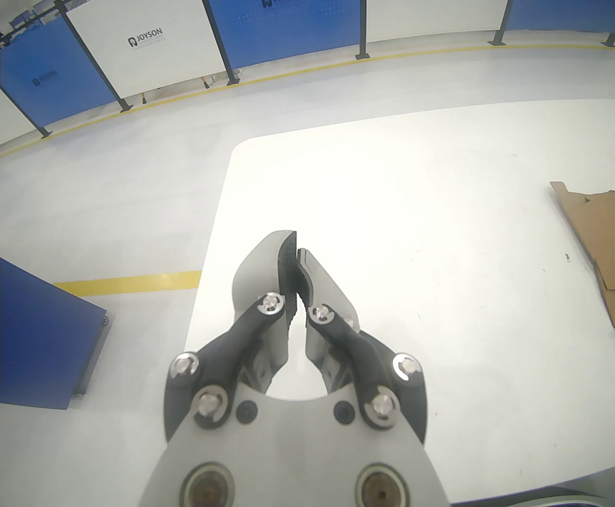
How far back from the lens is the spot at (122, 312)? ~110.4 centimetres
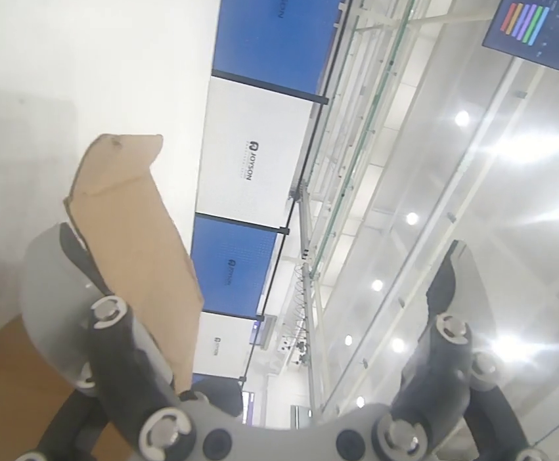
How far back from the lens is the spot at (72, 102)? ~15.2 centimetres
